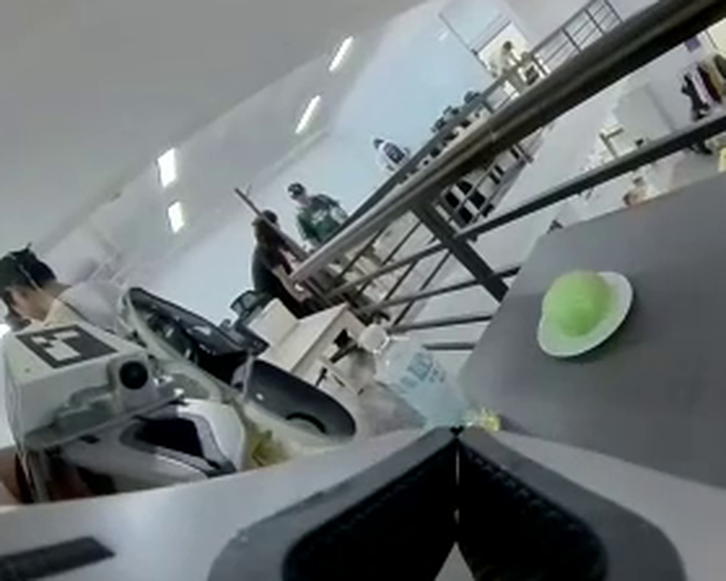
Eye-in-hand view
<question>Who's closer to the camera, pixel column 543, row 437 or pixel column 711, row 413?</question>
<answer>Going with pixel column 711, row 413.</answer>
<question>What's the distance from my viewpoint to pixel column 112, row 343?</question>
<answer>About 10.0 inches.</answer>
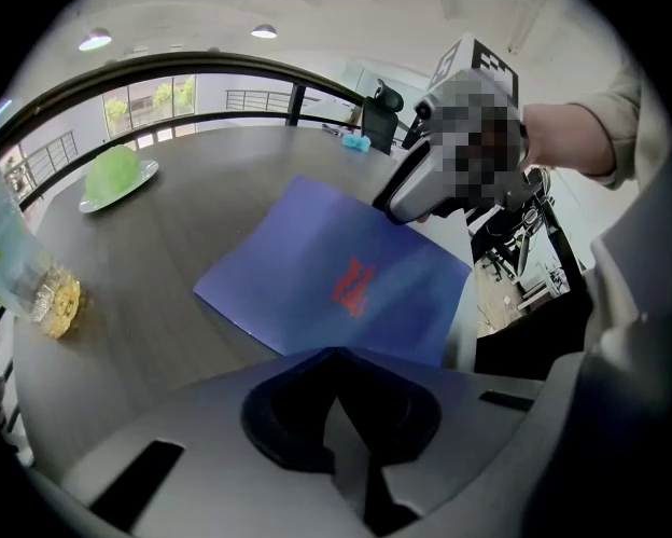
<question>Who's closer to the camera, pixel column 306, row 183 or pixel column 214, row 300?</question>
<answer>Going with pixel column 214, row 300.</answer>
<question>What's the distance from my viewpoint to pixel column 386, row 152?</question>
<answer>About 40.5 inches.</answer>
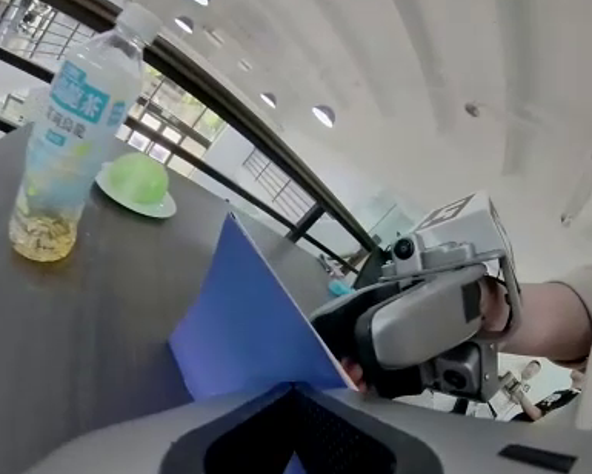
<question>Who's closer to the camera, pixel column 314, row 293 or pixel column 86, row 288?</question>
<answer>Going with pixel column 86, row 288.</answer>
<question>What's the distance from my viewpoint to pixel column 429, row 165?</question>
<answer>About 150.1 inches.</answer>
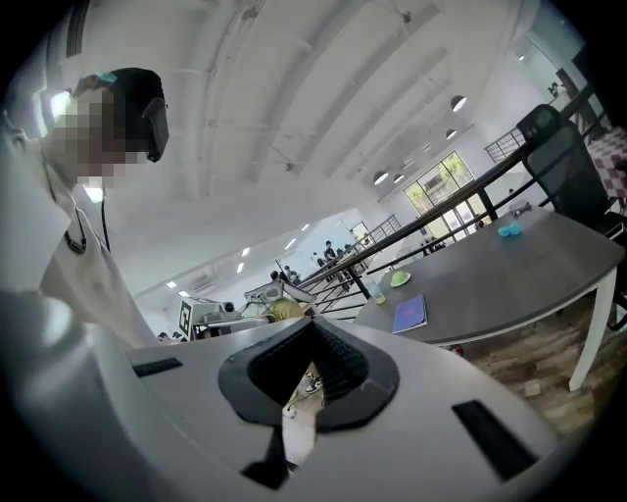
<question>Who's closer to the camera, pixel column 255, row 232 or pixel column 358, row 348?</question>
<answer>Going with pixel column 358, row 348.</answer>
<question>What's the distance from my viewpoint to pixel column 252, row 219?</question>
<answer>About 113.5 inches.</answer>
